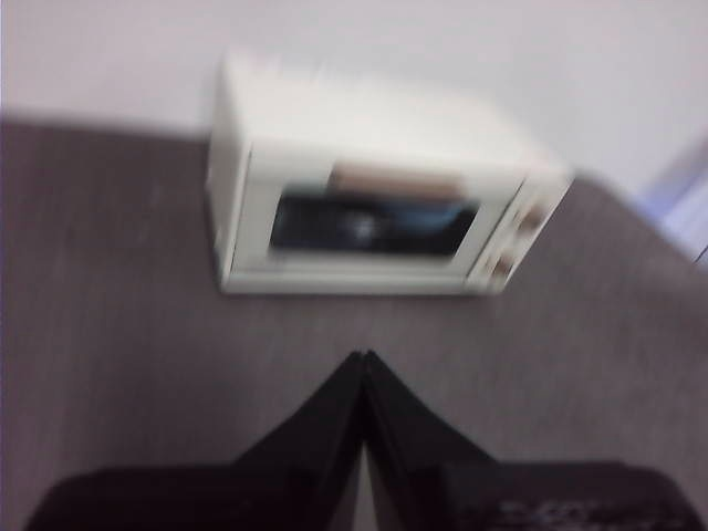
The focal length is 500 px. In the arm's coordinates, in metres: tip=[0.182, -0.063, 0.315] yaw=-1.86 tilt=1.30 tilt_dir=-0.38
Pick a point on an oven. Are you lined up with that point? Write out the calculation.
Oven: pixel (376, 194)
Spot straight below the gripper: below the image
Gap right in the image ≈ 0.053 m
Gap up in the image ≈ 0.355 m
Image right, in the arm's axes = (cos(yaw), sin(yaw)) = (cos(-1.86), sin(-1.86)) = (-0.285, -0.958)
Image up, in the arm's axes = (-sin(yaw), cos(yaw)) = (0.958, -0.285)
Move = gap right × image right + gap up × image up = 0.053 × (-0.285, -0.958) + 0.355 × (0.958, -0.285) = (0.325, -0.152) m
Goal = tip + move = (0.182, -0.063) + (0.325, -0.152) = (0.507, -0.215) m
Distance to move = √(0.325² + (-0.152)²) = 0.359 m
Lined up (within 0.02 m)? 0.359 ≥ 0.02, so no
